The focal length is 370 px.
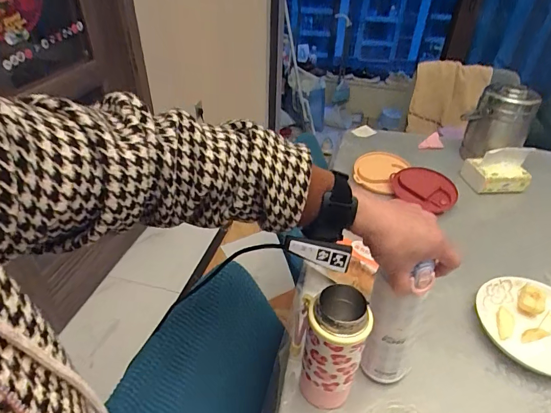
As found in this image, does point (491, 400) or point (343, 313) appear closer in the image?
point (343, 313)

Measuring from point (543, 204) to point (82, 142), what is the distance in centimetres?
118.8

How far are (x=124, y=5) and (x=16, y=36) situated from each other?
351 mm

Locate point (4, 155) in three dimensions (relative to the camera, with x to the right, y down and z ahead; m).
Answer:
(-0.151, -0.029, 0.208)

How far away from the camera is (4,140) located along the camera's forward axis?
8.22 inches

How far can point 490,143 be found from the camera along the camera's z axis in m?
1.013

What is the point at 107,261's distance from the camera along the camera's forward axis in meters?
1.686

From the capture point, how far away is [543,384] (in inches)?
21.69

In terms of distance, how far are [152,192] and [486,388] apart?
54.4 cm

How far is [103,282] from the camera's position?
5.453ft

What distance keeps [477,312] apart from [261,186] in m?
0.494

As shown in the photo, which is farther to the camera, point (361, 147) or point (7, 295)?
point (361, 147)

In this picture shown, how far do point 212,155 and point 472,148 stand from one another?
0.997 metres

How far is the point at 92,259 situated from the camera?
168.1 centimetres

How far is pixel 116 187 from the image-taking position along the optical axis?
0.857 feet

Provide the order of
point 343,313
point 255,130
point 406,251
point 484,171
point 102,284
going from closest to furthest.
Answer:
point 255,130, point 406,251, point 343,313, point 484,171, point 102,284

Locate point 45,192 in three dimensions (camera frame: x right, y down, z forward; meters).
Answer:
(-0.144, -0.009, 0.233)

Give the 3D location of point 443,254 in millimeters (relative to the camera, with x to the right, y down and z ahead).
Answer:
(179, 51, 397)

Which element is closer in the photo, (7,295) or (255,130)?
(7,295)

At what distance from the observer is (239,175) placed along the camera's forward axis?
1.078 feet

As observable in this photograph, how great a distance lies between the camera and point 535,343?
0.587 m

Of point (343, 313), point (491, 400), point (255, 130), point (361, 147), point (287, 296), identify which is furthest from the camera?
point (361, 147)

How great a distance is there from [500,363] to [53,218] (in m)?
0.632
